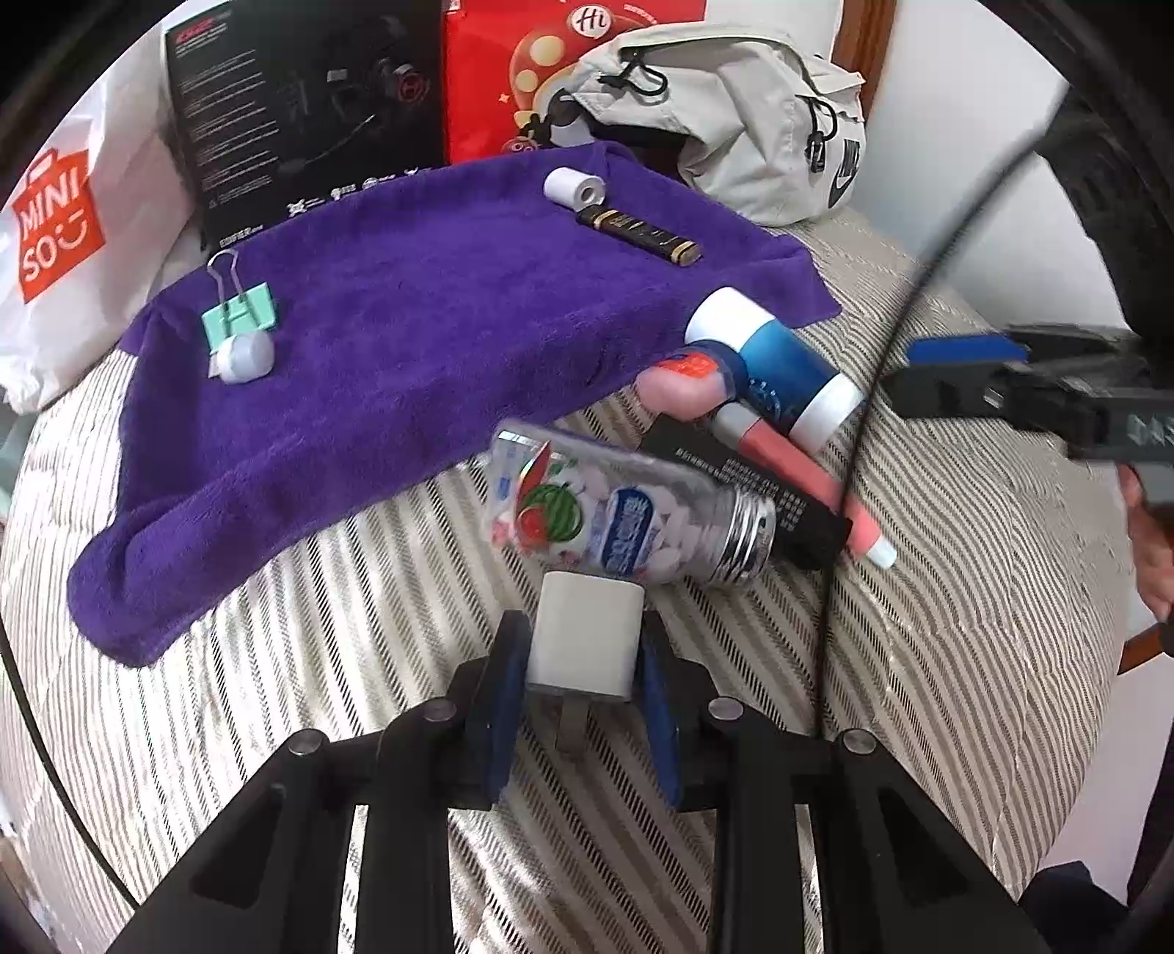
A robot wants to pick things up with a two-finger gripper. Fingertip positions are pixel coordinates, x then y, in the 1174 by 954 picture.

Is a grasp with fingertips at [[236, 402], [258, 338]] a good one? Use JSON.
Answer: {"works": true}

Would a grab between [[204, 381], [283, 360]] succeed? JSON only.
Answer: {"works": true}

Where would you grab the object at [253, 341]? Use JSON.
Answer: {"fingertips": [[206, 399], [285, 338]]}

